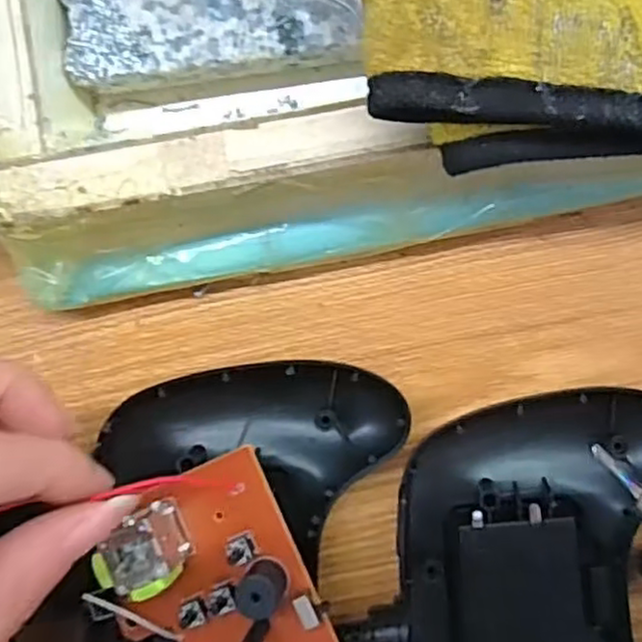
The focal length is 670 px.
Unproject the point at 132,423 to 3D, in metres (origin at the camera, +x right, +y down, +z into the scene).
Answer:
(-0.054, 0.028, 0.221)

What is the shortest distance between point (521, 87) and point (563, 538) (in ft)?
0.44

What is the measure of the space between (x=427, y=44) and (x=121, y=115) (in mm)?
110

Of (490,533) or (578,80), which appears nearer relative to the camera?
(578,80)

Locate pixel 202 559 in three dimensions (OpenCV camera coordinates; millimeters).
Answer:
(-30, 64, 210)

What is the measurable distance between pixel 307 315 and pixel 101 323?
0.06 meters

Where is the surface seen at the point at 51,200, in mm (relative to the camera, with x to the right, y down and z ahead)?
(-69, -33, 187)

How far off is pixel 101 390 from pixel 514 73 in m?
0.16

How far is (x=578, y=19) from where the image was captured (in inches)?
5.83

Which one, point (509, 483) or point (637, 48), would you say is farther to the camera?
point (509, 483)

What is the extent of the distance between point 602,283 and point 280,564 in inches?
4.97

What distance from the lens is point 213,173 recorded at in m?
0.18

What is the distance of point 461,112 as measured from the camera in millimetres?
147

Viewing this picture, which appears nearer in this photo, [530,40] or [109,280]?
[530,40]

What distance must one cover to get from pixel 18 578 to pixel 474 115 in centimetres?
14.4

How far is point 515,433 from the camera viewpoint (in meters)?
0.21

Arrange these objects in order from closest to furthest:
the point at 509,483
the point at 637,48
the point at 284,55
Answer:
1. the point at 637,48
2. the point at 284,55
3. the point at 509,483

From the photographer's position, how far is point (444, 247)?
0.702 feet

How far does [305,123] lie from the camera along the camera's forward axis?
0.17 metres

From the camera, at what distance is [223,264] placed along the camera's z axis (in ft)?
0.69

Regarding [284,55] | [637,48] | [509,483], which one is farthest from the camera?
[509,483]

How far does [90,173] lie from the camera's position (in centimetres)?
18.6

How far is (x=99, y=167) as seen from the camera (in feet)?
0.61
